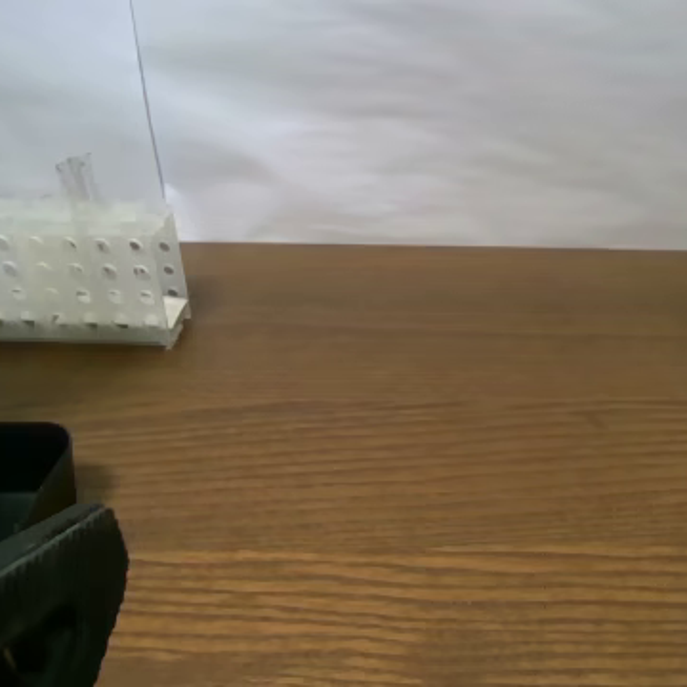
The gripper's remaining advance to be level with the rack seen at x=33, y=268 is 324 mm.
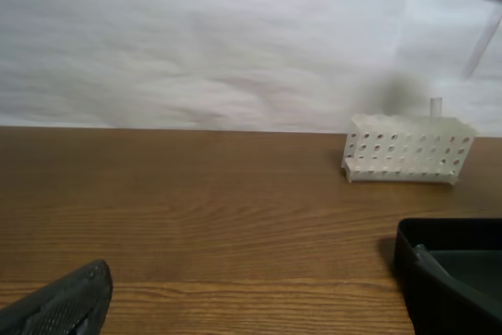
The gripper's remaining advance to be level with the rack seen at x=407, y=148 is 367 mm.
